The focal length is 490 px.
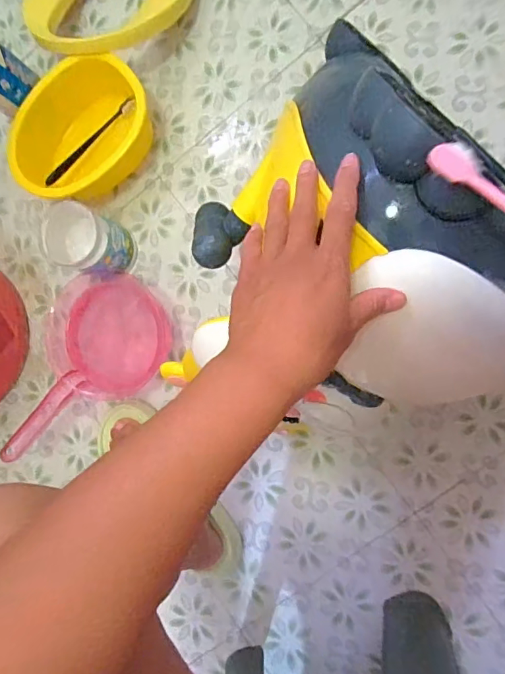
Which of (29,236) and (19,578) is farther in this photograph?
(29,236)

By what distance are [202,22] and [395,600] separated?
0.86m

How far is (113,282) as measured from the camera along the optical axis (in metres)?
0.69

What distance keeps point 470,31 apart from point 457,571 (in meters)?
0.72

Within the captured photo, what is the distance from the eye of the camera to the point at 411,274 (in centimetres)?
32.8

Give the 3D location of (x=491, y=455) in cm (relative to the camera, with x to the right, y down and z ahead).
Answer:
(31.4, 15.5, 63.8)

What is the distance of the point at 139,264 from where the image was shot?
727mm

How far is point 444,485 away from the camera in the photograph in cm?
64.5

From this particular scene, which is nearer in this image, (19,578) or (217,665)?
(19,578)

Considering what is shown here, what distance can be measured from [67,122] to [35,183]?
0.323ft

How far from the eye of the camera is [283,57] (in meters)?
0.70

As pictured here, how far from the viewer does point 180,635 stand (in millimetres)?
716

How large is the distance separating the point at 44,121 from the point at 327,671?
0.85 metres

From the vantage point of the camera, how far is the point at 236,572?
2.280ft

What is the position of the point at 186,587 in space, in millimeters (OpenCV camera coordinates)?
(-97, 368, 715)

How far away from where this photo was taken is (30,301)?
755mm

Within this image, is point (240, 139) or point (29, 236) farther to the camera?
point (29, 236)

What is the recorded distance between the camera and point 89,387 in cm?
69.5

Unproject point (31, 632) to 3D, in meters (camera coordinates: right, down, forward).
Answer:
(-0.091, 0.122, 0.201)

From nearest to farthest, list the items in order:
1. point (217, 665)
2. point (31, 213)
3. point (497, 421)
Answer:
point (497, 421), point (217, 665), point (31, 213)

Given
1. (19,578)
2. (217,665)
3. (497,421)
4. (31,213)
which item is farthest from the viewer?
(31,213)

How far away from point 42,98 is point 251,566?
711mm

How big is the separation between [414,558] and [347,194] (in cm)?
54.5
